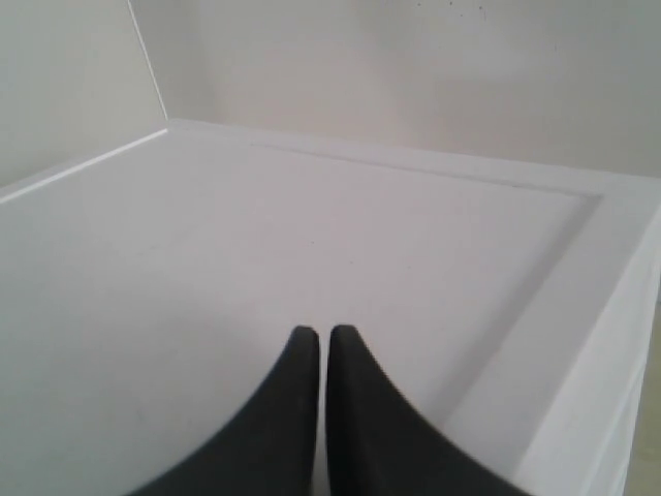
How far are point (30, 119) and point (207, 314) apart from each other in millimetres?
725

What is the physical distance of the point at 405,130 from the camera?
556 millimetres

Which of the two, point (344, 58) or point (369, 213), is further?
point (344, 58)

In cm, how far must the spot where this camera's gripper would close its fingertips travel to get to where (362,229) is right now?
9.0

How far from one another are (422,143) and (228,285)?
0.399 meters

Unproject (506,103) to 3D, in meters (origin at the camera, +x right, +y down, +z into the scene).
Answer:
(0.159, -0.110, 0.459)

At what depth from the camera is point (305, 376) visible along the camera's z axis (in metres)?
0.091

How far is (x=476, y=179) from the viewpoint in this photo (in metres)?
0.218

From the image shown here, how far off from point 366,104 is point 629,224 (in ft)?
1.427

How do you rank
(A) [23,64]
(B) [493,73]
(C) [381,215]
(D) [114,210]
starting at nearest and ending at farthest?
1. (C) [381,215]
2. (D) [114,210]
3. (B) [493,73]
4. (A) [23,64]

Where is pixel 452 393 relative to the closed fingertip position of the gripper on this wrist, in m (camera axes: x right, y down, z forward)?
(0.030, 0.008, 0.002)

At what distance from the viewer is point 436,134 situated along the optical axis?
52.9cm

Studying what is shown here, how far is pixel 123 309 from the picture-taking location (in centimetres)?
18.8

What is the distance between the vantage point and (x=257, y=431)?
0.241ft

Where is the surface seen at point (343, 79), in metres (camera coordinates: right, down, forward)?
(0.016, -0.169, 0.587)

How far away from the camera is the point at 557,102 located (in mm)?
427

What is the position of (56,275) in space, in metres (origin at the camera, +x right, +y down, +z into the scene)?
(-0.116, 0.021, 0.217)

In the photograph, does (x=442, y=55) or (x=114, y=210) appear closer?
(x=114, y=210)

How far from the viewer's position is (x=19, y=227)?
0.266 metres

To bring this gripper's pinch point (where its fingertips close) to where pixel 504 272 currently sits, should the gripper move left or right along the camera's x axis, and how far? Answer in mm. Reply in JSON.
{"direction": "right", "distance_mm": 55}

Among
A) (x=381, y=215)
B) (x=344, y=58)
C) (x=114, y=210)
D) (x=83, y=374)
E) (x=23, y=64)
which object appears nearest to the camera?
(x=83, y=374)

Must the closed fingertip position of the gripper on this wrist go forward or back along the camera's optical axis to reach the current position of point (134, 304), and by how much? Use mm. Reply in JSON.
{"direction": "forward", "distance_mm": 69}

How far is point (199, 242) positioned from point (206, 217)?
0.022 m

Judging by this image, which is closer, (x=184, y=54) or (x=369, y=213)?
(x=369, y=213)

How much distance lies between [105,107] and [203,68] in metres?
0.194

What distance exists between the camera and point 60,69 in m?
0.784

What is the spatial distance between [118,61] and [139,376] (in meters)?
0.827
